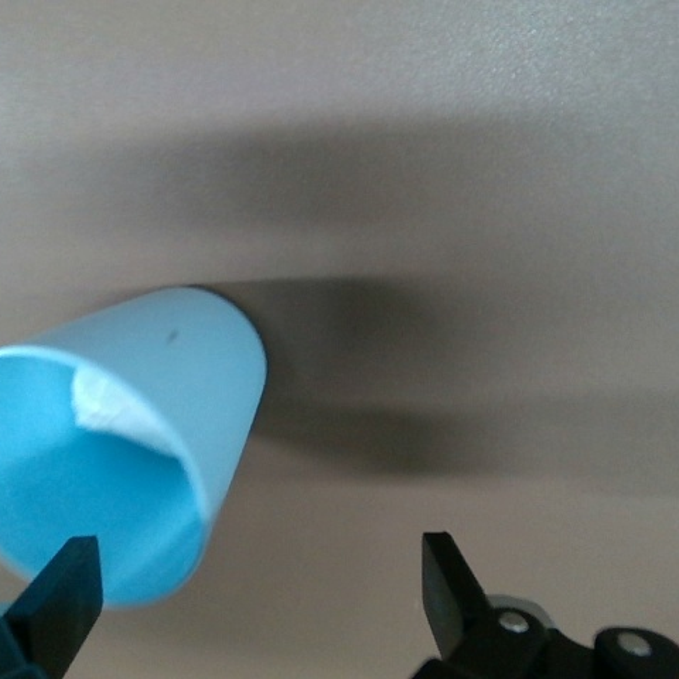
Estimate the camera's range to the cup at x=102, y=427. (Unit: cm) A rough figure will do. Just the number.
20
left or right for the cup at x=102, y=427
left
